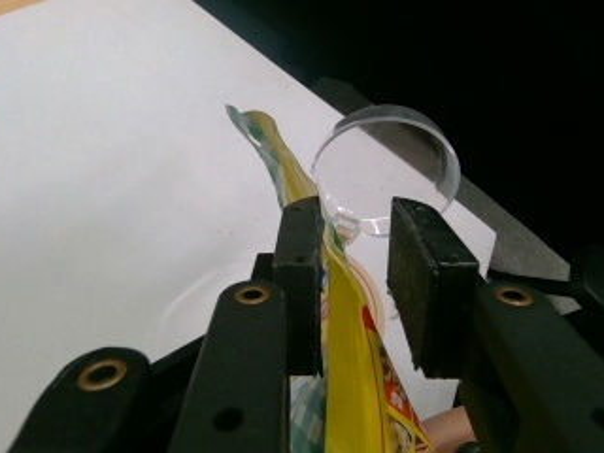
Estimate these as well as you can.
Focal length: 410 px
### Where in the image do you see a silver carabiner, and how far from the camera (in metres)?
There isn't a silver carabiner in this view.

